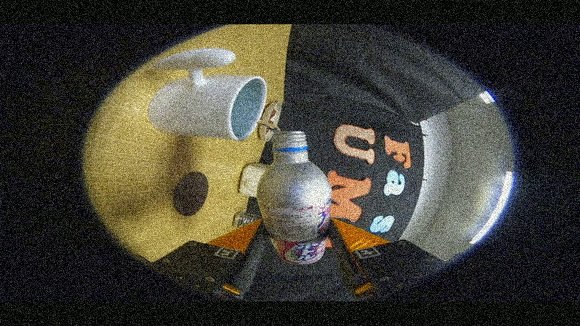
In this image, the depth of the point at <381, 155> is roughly 32.7 inches.
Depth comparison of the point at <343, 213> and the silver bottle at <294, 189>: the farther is the point at <343, 213>.
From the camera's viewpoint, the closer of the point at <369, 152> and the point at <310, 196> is the point at <310, 196>.
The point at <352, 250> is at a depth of 3.1 inches.
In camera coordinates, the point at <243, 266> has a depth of 2.5 inches.
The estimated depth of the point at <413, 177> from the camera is 33.1 inches.
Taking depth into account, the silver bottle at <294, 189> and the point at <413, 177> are 45.1 inches apart.
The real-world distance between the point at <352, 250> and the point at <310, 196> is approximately 2.1 inches.
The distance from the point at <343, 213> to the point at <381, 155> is 18.9 inches.
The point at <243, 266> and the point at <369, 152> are 36.3 inches apart.
